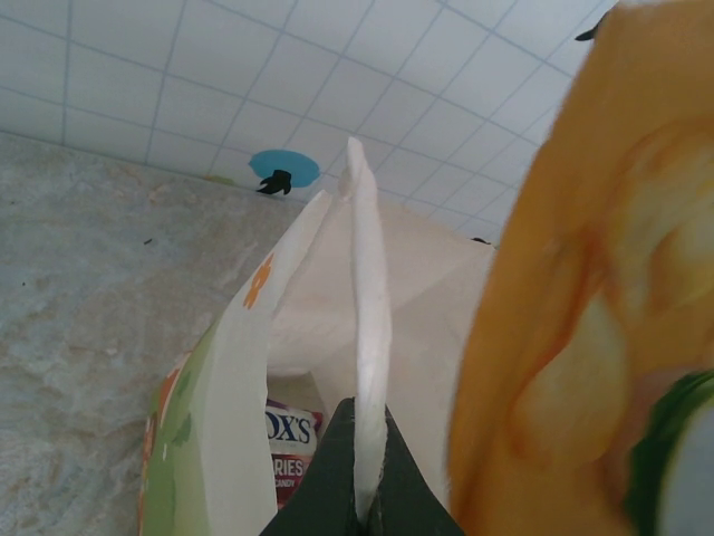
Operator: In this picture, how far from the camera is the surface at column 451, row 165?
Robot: The surface at column 451, row 165 sits 592 mm from the camera.
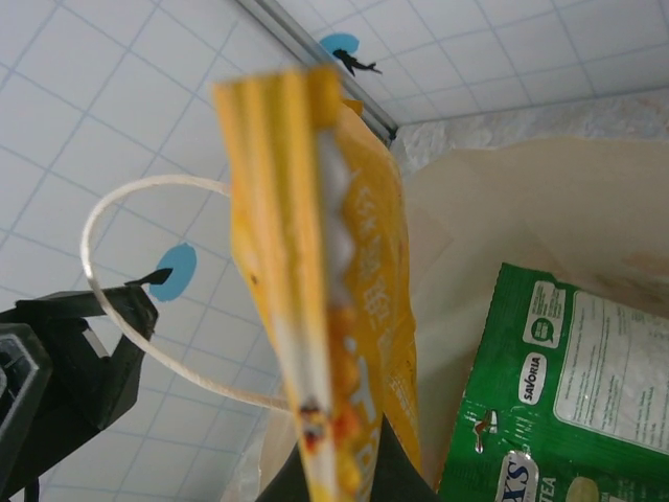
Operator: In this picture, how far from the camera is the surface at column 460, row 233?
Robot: The surface at column 460, row 233 sits 207 mm from the camera.
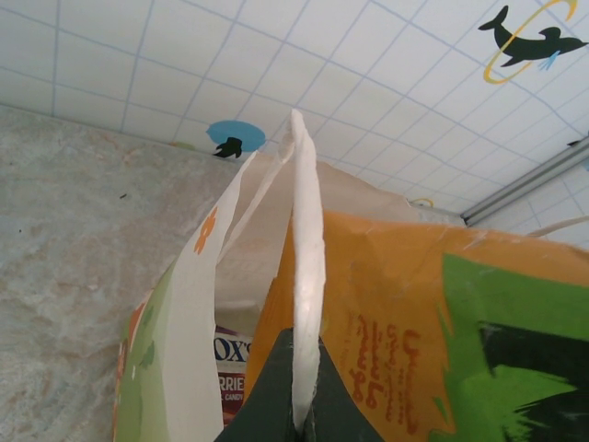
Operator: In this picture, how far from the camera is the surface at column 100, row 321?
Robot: The surface at column 100, row 321 sits 347 mm from the camera.
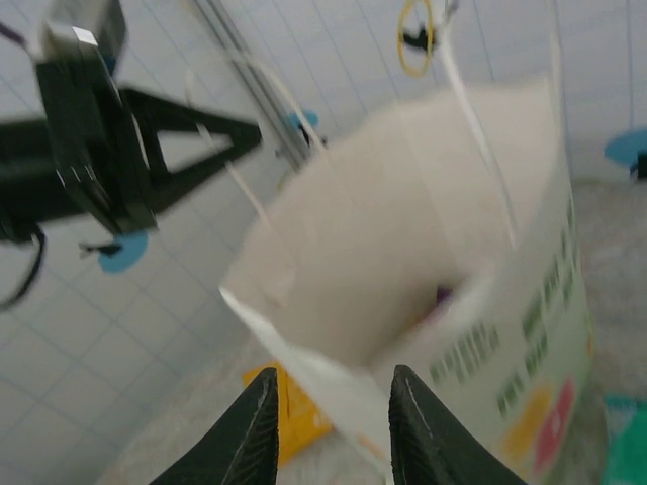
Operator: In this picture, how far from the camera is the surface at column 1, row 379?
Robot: The surface at column 1, row 379 sits 515 mm from the camera.
